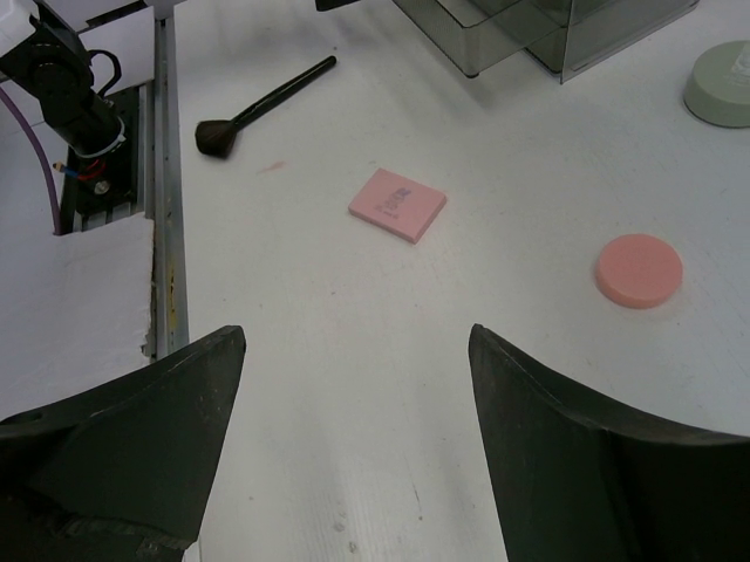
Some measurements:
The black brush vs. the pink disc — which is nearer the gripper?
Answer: The pink disc.
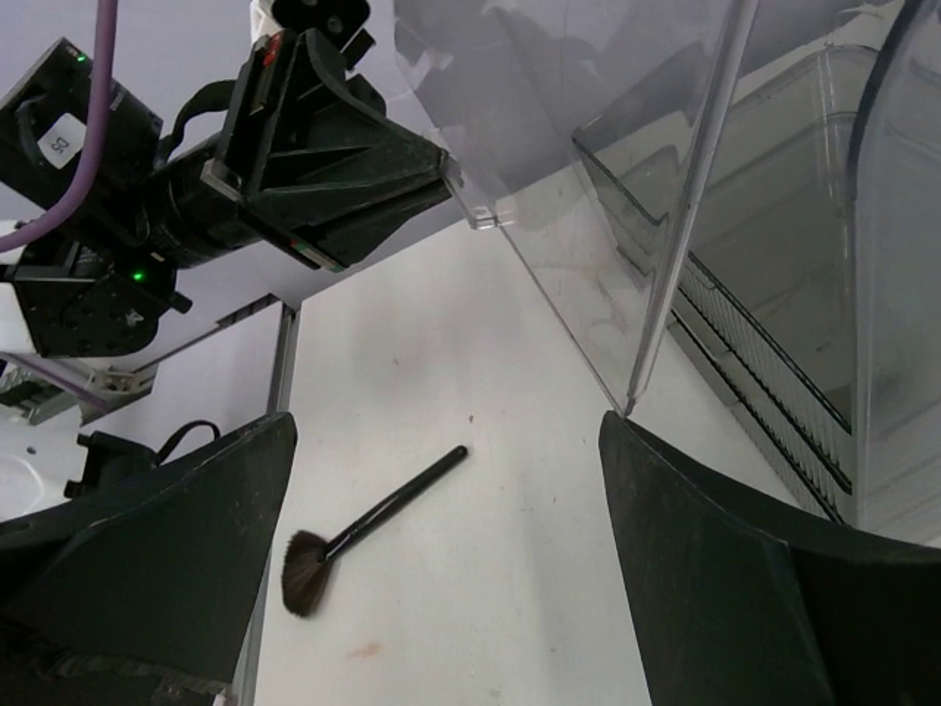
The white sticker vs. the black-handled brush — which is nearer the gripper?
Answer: The white sticker.
